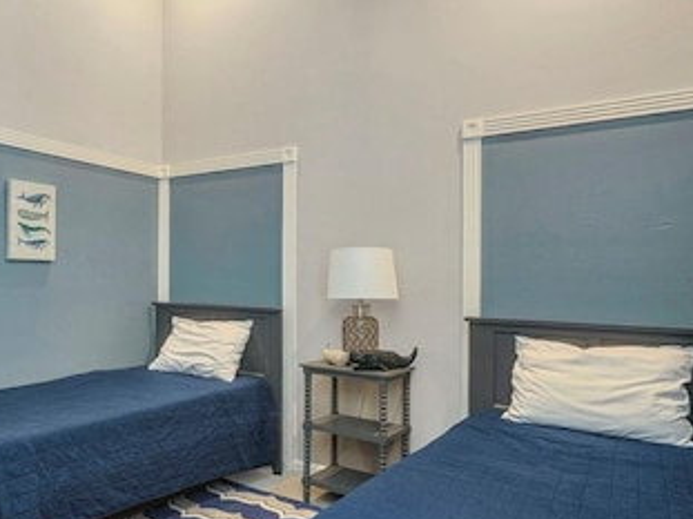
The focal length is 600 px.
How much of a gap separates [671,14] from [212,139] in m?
2.50

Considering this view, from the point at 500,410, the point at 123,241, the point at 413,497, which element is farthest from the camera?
the point at 123,241

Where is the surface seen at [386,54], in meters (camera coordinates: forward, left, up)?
(3.64, -0.18, 1.16)

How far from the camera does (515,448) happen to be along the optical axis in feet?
7.81

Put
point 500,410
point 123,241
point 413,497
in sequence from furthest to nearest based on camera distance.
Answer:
point 123,241
point 500,410
point 413,497

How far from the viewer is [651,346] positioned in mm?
2972

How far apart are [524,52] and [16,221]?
282 centimetres

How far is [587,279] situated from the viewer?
3154mm

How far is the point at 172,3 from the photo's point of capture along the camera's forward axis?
4228mm

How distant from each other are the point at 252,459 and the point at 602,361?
1790 millimetres

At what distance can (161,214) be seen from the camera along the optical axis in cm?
412

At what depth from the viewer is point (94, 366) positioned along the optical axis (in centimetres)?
357

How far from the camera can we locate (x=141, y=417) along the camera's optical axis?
8.40ft

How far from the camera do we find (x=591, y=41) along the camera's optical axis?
329 cm

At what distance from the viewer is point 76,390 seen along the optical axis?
2915mm

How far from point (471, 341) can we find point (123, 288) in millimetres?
2174

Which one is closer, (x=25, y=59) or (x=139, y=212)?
(x=25, y=59)

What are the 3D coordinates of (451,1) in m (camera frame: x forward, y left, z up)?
(3.54, -0.51, 1.38)

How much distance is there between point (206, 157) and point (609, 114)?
2.30m

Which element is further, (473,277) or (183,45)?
(183,45)

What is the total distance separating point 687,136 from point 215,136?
2.55 m

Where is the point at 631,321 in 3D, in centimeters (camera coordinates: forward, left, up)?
(308, -124, -30)
